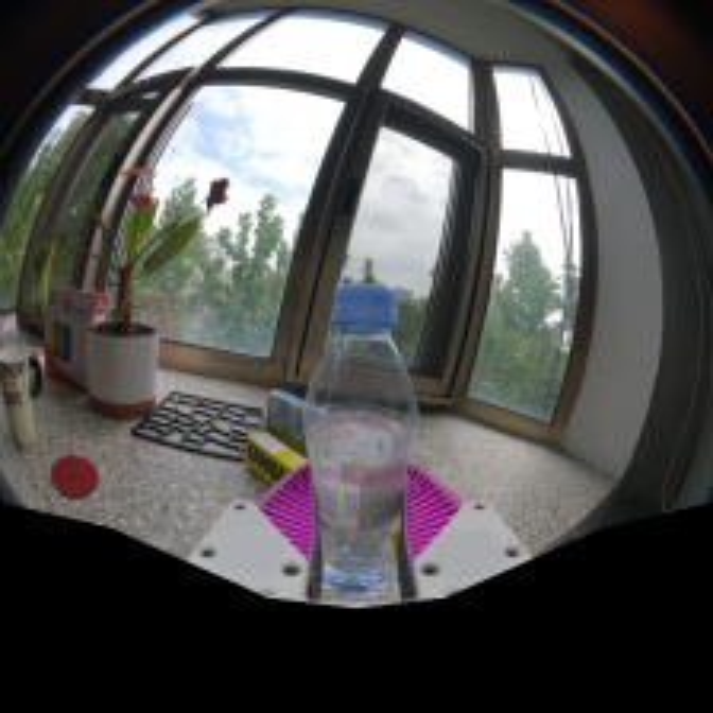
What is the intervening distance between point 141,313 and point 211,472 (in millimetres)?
637

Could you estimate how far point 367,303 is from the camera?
10.2cm

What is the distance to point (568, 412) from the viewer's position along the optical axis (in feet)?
2.429

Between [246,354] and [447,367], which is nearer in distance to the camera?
[246,354]

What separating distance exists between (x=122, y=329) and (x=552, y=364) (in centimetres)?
122.5

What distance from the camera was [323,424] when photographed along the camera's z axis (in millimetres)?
100

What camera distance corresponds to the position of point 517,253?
0.910 metres

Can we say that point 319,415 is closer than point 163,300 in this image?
Yes

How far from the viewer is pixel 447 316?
952 mm

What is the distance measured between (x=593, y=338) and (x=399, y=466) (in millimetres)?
1011

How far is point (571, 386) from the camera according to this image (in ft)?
2.431

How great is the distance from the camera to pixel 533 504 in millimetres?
390

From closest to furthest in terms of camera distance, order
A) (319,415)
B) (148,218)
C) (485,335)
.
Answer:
(319,415) → (148,218) → (485,335)

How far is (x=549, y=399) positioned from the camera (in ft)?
2.688

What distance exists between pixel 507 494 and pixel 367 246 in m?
0.782

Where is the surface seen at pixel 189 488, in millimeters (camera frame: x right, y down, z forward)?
(-214, 170, 276)

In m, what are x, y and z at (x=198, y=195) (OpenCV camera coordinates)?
(-0.486, -0.492, 0.644)

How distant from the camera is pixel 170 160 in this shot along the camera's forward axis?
0.567 meters

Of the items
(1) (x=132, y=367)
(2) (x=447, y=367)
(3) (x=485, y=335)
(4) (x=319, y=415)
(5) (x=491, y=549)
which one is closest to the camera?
(5) (x=491, y=549)

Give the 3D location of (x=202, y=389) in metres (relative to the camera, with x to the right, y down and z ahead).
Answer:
(-0.396, 0.088, 0.631)

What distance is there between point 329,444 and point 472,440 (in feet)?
2.430

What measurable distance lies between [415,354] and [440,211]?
545mm

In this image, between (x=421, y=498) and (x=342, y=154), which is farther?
(x=342, y=154)
